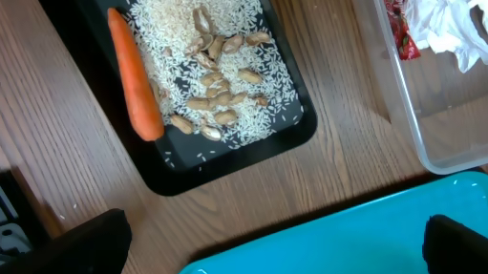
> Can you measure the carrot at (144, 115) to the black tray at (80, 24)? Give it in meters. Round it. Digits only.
0.11
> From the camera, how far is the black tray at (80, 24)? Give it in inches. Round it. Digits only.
12
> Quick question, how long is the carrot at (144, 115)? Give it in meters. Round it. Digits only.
0.13
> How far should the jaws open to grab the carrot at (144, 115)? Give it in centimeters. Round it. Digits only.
2
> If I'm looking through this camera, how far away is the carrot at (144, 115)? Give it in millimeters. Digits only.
309
